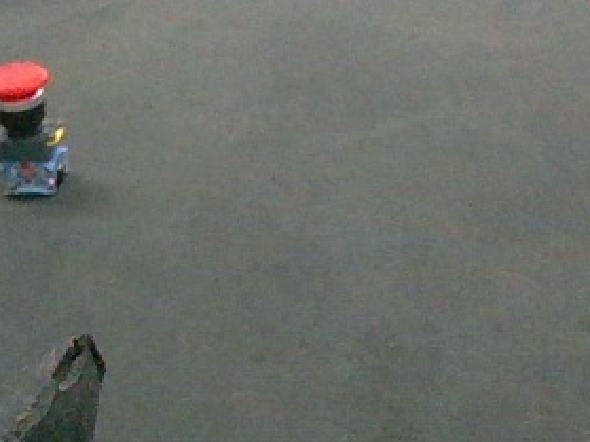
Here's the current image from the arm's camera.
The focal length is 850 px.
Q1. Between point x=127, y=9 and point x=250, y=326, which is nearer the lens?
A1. Point x=250, y=326.

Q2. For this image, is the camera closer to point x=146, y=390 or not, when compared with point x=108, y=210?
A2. Yep.

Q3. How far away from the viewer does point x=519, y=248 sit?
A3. 49.1cm.

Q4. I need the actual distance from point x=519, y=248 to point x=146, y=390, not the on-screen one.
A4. 22.5cm.

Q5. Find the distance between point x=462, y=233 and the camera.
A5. 50.6cm.

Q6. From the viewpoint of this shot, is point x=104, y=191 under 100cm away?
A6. Yep.

